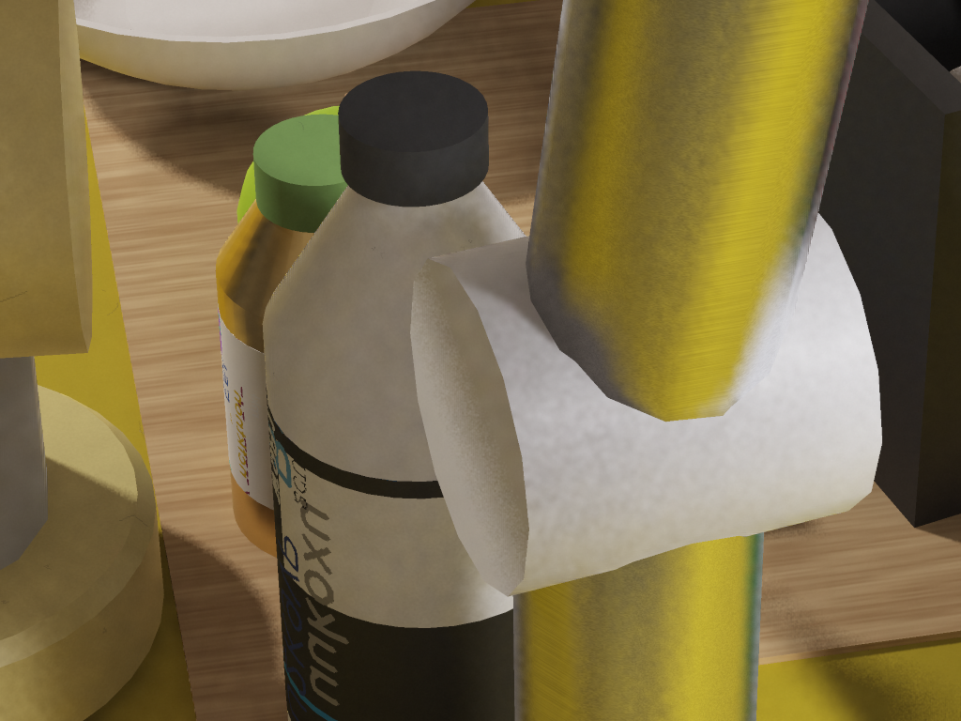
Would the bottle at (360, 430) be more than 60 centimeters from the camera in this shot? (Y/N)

Y.

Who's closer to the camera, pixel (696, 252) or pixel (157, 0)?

The nearer to the camera, of pixel (696, 252) and pixel (157, 0), is pixel (696, 252).

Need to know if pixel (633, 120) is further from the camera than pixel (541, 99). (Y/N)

N.

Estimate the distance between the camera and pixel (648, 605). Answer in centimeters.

The depth at pixel (648, 605) is 61.8 centimeters.

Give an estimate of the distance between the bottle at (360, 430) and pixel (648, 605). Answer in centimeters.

The bottle at (360, 430) and pixel (648, 605) sit about 12.1 centimeters from each other.

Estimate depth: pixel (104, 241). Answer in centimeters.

Relative to the camera, pixel (104, 241) sits at a depth of 98.0 centimeters.

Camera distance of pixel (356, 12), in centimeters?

In camera coordinates, pixel (356, 12) has a depth of 106.3 centimeters.

